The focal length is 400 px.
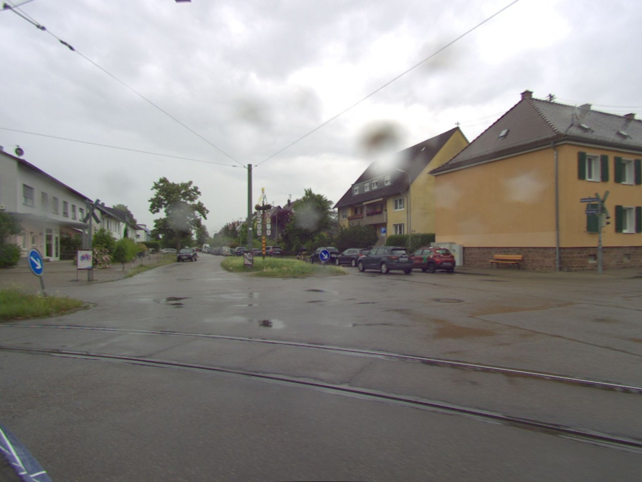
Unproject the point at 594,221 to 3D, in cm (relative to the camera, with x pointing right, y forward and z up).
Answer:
(1449, 2112, 101)

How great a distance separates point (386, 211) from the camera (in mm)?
43972

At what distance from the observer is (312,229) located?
179ft

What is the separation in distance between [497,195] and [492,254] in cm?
355

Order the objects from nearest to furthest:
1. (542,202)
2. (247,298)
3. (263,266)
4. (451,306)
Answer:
1. (451,306)
2. (247,298)
3. (542,202)
4. (263,266)

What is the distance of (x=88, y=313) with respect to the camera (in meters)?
9.13

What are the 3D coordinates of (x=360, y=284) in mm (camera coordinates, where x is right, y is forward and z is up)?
(1503, 15153, -1623)

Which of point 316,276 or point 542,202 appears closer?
point 316,276

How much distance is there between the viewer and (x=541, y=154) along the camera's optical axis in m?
21.8

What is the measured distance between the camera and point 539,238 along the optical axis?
22032mm

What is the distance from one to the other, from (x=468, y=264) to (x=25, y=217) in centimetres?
2945

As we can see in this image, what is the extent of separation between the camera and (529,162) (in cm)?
2247

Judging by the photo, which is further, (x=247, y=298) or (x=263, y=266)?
(x=263, y=266)

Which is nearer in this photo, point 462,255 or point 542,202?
point 542,202

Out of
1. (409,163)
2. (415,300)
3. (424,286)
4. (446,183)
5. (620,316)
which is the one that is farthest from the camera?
(409,163)

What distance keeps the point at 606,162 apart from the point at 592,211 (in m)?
4.50

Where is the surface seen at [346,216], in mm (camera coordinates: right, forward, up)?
(3491, 54745, 3212)

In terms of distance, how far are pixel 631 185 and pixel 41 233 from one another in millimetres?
40899

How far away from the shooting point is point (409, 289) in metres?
13.4

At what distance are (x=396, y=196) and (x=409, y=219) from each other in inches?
135

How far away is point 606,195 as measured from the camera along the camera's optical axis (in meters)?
21.9

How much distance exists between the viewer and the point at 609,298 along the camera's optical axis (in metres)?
10.3

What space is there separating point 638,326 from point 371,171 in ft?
169
